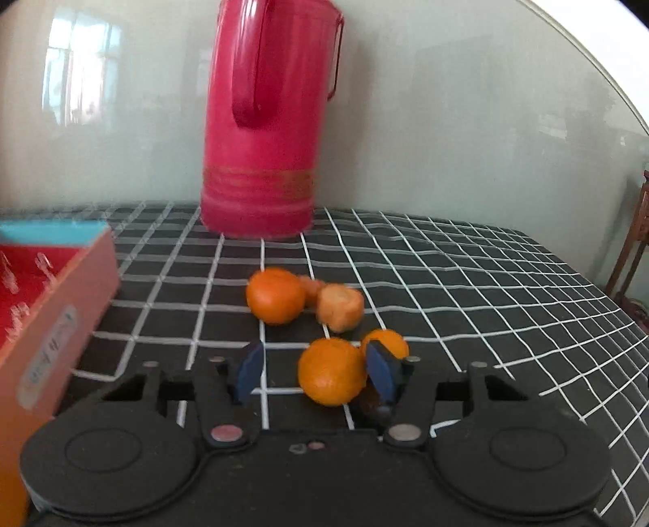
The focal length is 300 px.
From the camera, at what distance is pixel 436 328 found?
23.1 centimetres

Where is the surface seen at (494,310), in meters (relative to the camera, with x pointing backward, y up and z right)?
(-0.264, -0.036, 0.176)

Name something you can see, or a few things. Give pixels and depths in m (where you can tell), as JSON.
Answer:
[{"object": "red box", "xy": [48, 292]}, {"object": "black checked tablecloth", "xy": [467, 283], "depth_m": 0.306}, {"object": "tall red thermos", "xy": [270, 121], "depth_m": 0.268}]

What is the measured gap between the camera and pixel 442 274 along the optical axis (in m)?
0.317

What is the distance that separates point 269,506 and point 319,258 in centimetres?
27.2

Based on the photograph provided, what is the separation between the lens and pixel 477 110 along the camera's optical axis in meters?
0.425

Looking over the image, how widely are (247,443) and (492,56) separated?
0.629 m

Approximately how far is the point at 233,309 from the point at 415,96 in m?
0.422

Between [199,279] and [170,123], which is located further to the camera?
[170,123]

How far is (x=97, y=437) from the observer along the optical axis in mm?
47

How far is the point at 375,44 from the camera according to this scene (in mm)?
354

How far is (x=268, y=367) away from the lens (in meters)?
0.176

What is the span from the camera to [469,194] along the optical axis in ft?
1.654

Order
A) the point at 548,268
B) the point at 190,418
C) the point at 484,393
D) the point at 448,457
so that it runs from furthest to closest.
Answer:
the point at 548,268
the point at 190,418
the point at 484,393
the point at 448,457

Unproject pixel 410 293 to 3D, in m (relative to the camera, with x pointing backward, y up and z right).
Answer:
(-0.273, -0.017, 0.086)

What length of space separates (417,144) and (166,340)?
45.2 cm

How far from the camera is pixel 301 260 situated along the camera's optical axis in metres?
0.299

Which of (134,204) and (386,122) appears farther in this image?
(386,122)
